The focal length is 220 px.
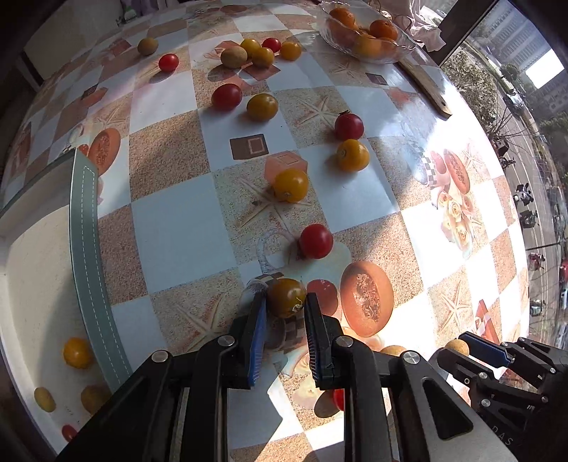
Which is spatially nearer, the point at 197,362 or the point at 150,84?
the point at 197,362

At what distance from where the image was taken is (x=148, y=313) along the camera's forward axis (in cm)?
11.8

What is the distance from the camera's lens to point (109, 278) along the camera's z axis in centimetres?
11.7

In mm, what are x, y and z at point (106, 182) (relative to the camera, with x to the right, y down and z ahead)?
(-142, -47, 126)

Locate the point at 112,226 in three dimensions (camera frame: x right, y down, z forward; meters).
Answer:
(-0.127, -0.012, 0.123)

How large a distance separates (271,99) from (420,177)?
0.142 meters

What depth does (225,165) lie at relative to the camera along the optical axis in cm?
14.1

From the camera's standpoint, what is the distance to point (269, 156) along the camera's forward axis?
0.146 metres

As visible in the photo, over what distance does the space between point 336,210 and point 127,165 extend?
0.163 m

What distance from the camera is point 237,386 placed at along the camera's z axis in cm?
6.6

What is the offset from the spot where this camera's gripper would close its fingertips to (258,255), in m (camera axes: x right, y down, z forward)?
(-0.017, -0.027, 0.004)

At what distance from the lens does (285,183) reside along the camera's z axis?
128 mm

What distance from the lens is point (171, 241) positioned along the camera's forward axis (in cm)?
12.8

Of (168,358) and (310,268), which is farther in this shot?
(310,268)

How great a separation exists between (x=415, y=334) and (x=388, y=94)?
0.236 m

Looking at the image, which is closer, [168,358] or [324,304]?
[168,358]

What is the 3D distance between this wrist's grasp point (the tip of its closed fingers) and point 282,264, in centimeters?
2.2

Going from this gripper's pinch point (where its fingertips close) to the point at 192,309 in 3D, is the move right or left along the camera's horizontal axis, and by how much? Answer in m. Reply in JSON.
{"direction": "left", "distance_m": 0.058}

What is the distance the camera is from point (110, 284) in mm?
116

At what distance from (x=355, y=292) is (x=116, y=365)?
0.168m

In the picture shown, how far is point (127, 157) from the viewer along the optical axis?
0.132 m

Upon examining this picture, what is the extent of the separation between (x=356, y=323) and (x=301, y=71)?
22.6cm

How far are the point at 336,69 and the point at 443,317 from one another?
0.263 m

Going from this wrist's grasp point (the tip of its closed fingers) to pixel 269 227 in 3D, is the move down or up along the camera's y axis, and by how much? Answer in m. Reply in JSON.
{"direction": "up", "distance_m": 0.044}

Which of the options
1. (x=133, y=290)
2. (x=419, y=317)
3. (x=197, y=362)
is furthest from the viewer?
(x=419, y=317)

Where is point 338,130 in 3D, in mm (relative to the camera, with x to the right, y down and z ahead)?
(40, -85, 148)

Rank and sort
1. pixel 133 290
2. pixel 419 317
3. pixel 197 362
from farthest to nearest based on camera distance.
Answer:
pixel 419 317 > pixel 133 290 > pixel 197 362
